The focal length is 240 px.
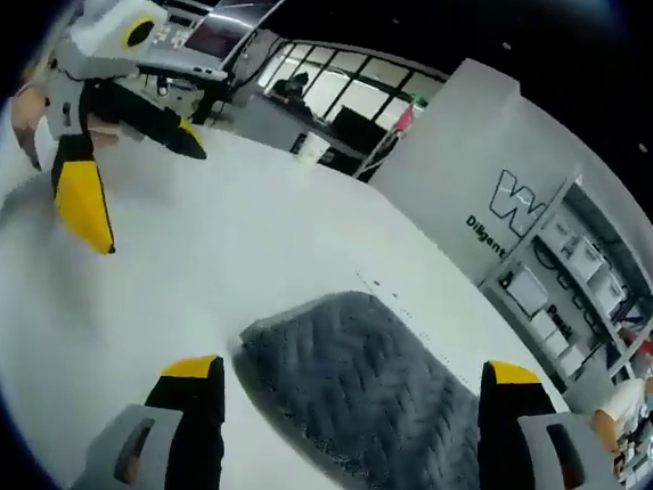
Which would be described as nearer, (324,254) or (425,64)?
(324,254)

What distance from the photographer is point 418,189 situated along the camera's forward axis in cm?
243.9

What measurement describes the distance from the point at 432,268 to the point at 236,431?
569mm

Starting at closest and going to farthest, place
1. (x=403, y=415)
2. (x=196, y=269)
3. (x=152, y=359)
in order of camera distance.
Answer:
(x=152, y=359), (x=403, y=415), (x=196, y=269)

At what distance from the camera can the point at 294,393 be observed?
0.405ft

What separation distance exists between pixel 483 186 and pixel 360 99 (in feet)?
8.685

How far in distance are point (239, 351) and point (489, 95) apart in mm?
2999

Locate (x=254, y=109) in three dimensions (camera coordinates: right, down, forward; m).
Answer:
(-0.839, -1.536, 2.351)

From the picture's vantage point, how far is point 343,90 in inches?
149.19

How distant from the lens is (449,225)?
89.56 inches

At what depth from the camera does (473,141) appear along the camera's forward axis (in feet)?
6.655

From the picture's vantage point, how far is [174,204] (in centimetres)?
21.8

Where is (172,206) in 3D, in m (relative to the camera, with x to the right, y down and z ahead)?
(-0.162, -0.041, 0.213)

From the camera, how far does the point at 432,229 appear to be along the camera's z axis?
2.382 meters

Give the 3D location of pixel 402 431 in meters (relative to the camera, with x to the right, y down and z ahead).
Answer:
(0.052, 0.132, 0.127)

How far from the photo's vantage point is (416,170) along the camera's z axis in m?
2.429

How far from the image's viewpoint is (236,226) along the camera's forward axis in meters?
0.255

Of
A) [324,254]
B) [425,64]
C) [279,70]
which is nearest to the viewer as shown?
[324,254]

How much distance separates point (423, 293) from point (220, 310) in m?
0.350

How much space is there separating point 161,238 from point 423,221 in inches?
100.88

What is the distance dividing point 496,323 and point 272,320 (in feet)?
2.244

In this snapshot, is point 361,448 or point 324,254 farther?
point 324,254

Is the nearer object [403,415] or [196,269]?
[403,415]
